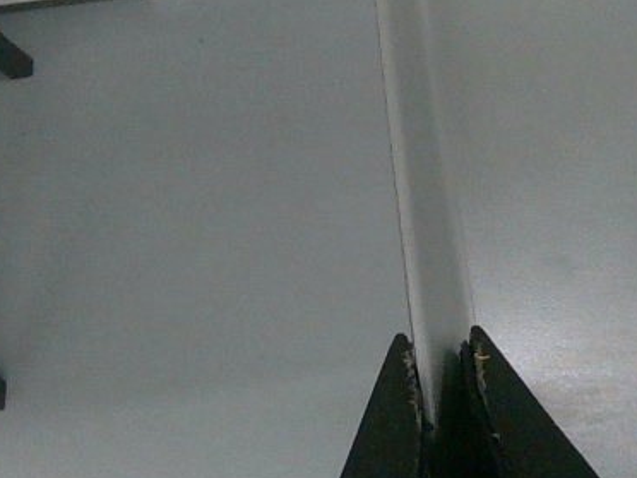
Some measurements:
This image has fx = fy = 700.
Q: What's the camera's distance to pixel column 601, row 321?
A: roughly 10.4 cm
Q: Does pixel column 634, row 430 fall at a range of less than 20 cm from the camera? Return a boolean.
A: true
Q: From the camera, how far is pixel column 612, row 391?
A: roughly 9.9 cm
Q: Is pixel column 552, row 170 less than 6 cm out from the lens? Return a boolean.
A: false
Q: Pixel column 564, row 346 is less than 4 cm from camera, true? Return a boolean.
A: false
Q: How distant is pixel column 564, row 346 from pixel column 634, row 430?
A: roughly 1.5 cm
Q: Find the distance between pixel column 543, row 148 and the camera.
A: roughly 11.7 cm
